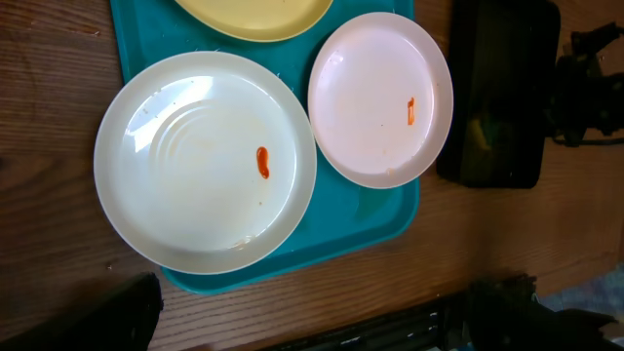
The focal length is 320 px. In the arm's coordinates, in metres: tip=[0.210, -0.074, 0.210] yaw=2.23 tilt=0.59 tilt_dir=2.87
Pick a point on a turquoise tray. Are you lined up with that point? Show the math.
Turquoise tray: at (385, 219)
Spot straight below the gripper: (198, 189)
Offset right in the image ≈ 0.223 m
Offset up in the image ≈ -0.053 m
Image right, in the arm's axes = (cos(yaw), sin(yaw)) = (cos(2.23), sin(2.23)) = (-0.612, 0.790)
Image up, in the arm's axes = (-sin(yaw), cos(yaw)) = (-0.790, -0.612)
Move = offset right × image right + offset up × image up = 0.223 × (-0.612, 0.790) + (-0.053) × (-0.790, -0.612) = (-0.095, 0.209) m
Target = tip + move = (0.210, -0.074) + (-0.095, 0.209) = (0.115, 0.135) m
Length of the move = √((-0.095)² + 0.209²) = 0.230 m
Lined up (within 0.02 m)? 0.230 ≥ 0.02, so no
